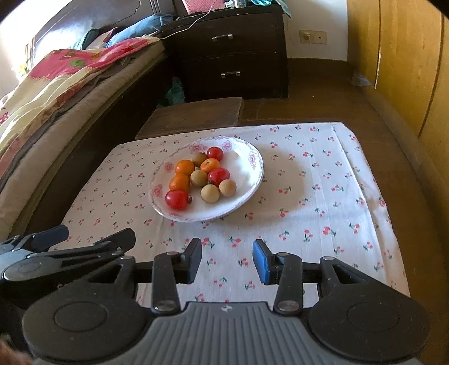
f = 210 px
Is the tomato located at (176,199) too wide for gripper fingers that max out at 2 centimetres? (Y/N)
Y
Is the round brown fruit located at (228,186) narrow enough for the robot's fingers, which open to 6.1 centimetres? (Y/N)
Y
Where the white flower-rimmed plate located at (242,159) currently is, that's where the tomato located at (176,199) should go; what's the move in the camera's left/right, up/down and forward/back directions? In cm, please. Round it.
right: 10 centimetres, up: 7 centimetres and forward: 6 centimetres
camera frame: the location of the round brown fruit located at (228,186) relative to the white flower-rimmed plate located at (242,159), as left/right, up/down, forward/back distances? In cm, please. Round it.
left: 2 centimetres, down: 5 centimetres and back: 5 centimetres
